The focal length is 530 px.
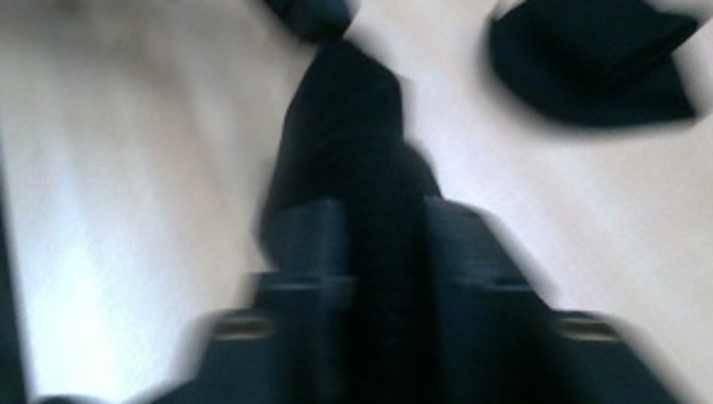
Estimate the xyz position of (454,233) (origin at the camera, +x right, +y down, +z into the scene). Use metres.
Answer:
(0.017, 0.005, 0.092)

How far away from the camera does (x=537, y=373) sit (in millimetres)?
70

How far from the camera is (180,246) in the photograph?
0.20 metres

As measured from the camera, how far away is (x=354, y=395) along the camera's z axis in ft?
0.28

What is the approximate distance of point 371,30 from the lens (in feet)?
0.93

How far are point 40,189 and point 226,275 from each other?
8.3 centimetres

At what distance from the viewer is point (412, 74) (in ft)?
0.88

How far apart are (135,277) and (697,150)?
0.858ft

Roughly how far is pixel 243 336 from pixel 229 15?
24.0 cm

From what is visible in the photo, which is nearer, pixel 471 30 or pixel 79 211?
pixel 79 211

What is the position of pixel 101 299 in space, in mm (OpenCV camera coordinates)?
(-89, 34, 180)

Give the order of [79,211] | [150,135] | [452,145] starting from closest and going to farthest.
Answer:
1. [79,211]
2. [150,135]
3. [452,145]

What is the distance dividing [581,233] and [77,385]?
0.655 ft

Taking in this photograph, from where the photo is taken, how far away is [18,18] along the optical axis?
253 millimetres

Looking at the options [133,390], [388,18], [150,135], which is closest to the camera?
[133,390]

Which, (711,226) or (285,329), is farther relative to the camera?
(711,226)

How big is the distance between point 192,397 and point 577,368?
45 millimetres

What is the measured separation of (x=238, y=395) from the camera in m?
0.06

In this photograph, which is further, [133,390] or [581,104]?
[581,104]

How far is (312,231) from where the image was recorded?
3.68 inches

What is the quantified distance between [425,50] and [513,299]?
226mm

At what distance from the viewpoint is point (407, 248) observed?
0.10 m

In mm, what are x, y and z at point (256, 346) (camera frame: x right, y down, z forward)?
(-13, 19, 68)
